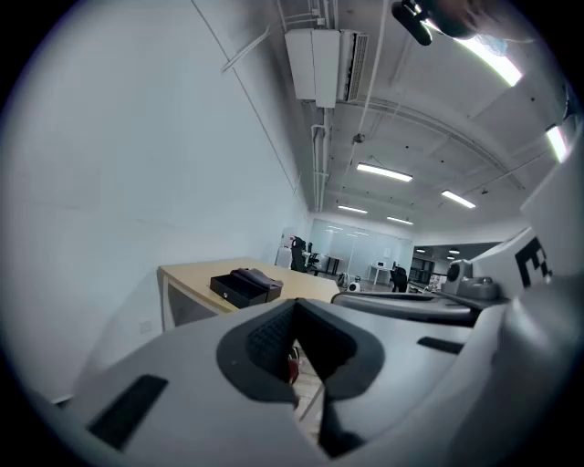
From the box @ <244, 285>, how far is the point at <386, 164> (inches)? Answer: Approximately 152.2 inches
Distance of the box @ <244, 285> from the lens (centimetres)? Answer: Approximately 62.1 centimetres
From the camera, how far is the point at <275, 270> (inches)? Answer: Approximately 45.4 inches
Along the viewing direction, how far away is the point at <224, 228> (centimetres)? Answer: Approximately 107.0 centimetres
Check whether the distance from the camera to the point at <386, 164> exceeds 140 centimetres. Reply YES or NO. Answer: YES
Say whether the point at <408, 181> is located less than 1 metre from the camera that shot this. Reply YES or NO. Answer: NO
